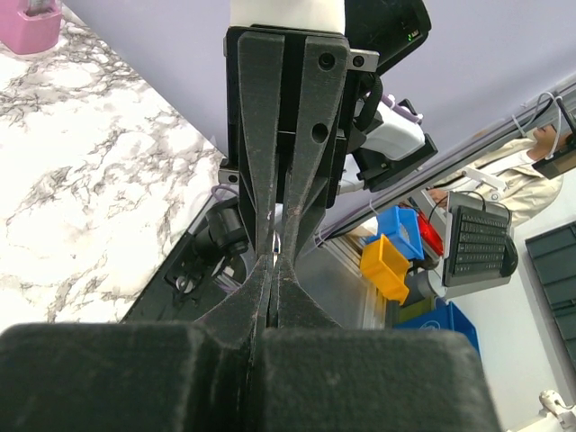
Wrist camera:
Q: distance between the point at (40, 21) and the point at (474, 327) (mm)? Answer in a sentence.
The 3D distance between the point at (40, 21) and the point at (474, 327) comes to 2707 millimetres.
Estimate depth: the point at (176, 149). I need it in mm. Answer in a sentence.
The photo places the point at (176, 149) at a depth of 739 millimetres.
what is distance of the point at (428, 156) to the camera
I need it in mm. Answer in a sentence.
The point at (428, 156) lies at roughly 511 millimetres from the camera.
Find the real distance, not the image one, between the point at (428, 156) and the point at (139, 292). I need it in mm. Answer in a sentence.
The real-world distance between the point at (428, 156) and the point at (139, 292) is approximately 485 millimetres.
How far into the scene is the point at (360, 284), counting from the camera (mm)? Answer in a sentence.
From where the picture was taken, the point at (360, 284) is about 994 millimetres away.
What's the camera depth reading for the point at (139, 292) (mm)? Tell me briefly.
The point at (139, 292) is at a depth of 547 millimetres.
